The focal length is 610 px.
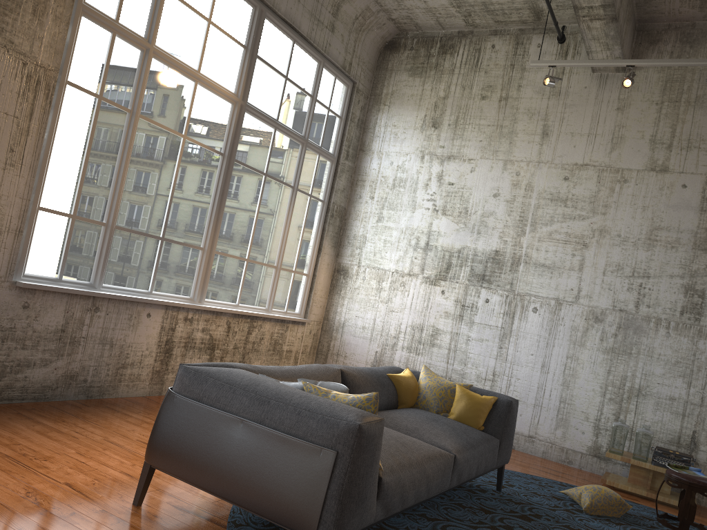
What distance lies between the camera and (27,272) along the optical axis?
4.89m

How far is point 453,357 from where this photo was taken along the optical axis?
7.83 m

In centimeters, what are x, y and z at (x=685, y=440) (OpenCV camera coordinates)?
(354, 166, 653)

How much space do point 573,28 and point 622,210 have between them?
7.92 ft

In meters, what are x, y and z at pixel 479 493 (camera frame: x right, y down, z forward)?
(1.05, 1.73, 5.09)

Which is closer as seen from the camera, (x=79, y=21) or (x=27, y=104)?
(x=27, y=104)

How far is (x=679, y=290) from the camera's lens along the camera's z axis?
22.1ft

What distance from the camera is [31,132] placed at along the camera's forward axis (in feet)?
15.3

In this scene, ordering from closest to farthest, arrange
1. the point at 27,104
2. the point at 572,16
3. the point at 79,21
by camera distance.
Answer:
the point at 27,104, the point at 79,21, the point at 572,16

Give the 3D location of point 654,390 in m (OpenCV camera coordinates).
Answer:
(3.31, 1.17, 6.72)

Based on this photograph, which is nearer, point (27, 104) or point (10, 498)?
point (10, 498)

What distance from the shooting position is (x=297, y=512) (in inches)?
112

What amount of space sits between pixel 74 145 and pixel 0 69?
0.81 m

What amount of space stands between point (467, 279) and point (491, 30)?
11.0 feet

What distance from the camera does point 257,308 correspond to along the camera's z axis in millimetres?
7548

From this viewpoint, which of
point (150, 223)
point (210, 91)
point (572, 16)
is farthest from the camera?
point (572, 16)

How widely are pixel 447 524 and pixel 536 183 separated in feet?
15.8

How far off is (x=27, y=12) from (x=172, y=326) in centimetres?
305

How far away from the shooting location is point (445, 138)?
325 inches

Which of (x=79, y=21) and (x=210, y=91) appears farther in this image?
(x=210, y=91)

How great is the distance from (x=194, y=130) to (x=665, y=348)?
554 centimetres

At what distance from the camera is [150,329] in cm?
602

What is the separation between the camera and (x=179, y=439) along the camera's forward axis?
326 cm
